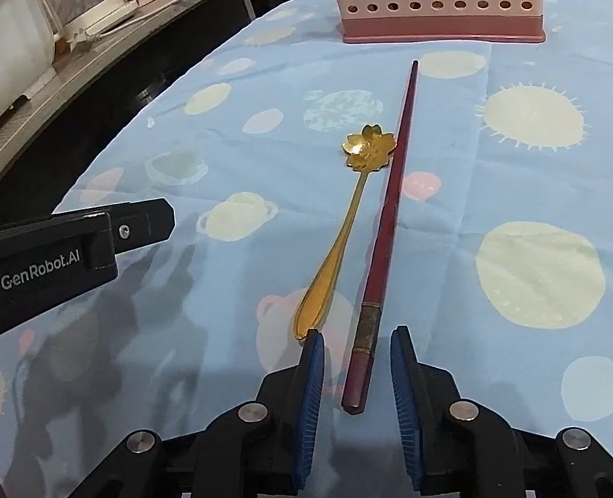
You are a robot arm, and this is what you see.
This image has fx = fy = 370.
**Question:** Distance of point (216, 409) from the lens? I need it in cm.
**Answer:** 13.0

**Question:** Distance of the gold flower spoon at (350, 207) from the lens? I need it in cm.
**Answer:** 17.3

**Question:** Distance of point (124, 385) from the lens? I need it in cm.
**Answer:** 14.9

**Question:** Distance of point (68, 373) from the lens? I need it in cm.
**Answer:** 16.4

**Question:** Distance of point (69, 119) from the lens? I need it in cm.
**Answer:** 56.4

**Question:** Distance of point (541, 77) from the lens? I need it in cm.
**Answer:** 19.5

